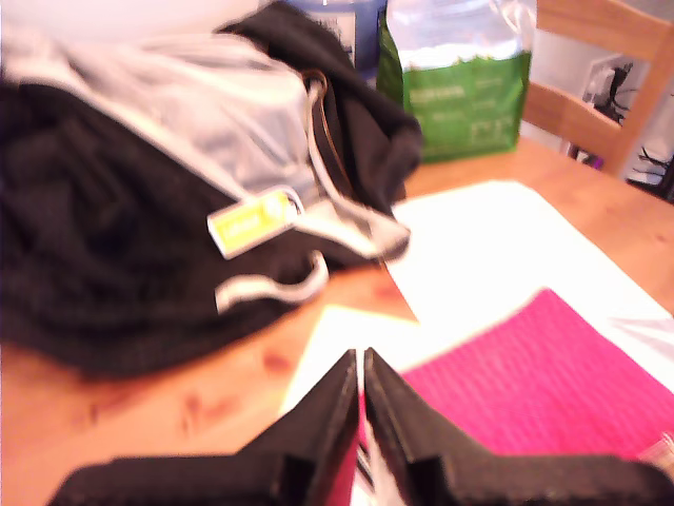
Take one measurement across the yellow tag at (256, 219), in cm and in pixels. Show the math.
Actual size ≈ 4.6 cm
Endpoints: (247, 200), (266, 240)
Apparent size = sqrt((266 - 247)^2 + (240 - 200)^2) = 44 px
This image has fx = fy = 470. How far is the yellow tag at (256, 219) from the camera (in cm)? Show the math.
Distance = focal length * actual size / apparent size = 470 * 4.6 / 44 = 49.1 cm
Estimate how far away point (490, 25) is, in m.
0.560
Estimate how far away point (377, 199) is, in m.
0.506
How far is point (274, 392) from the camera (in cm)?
35.4
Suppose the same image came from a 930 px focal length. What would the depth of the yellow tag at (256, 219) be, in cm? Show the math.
Distance = focal length * actual size / apparent size = 930 * 4.6 / 44 = 97.2 cm
